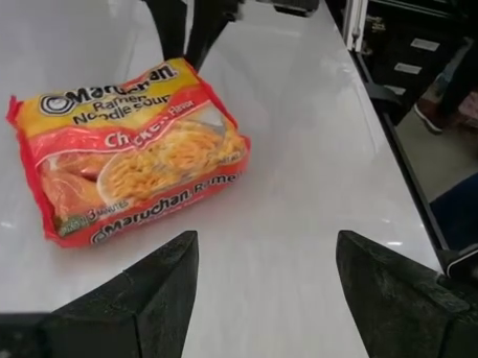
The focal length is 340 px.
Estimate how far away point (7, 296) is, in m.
0.171
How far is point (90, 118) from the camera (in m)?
0.205
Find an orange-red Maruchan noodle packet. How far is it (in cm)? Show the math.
Pixel: (134, 147)
Opposite edges: (28, 178), (229, 115)
Span in pixels = √((229 - 28)² + (178 - 115)²) = 211 px
Actual span ≈ 12.6 cm
Distance from the camera = focal length × actual span / span in pixels = 340 × 12.6 / 211 = 20.3 cm
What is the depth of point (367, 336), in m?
0.087
